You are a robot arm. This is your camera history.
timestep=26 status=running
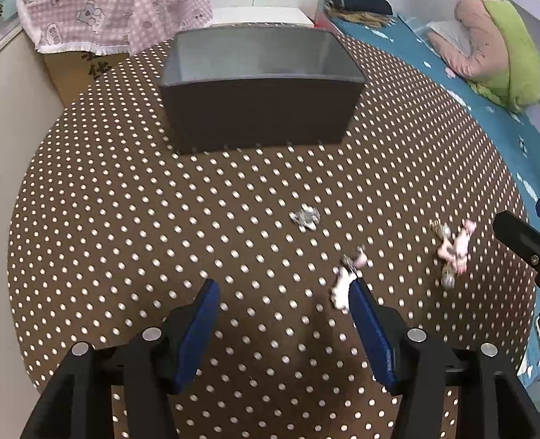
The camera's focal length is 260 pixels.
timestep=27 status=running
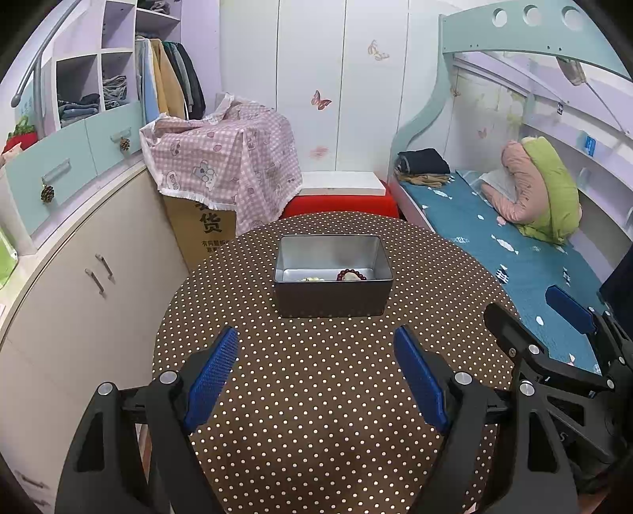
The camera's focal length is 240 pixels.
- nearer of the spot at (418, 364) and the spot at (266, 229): spot at (418, 364)
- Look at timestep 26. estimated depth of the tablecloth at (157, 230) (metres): 0.17
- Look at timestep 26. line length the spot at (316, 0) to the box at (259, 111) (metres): 1.60
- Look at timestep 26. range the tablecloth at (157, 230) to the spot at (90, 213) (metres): 0.06
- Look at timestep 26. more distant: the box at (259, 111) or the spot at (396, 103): spot at (396, 103)
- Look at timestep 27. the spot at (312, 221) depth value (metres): 0.52
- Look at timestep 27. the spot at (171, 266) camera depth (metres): 1.05
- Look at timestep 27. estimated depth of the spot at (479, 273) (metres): 0.39
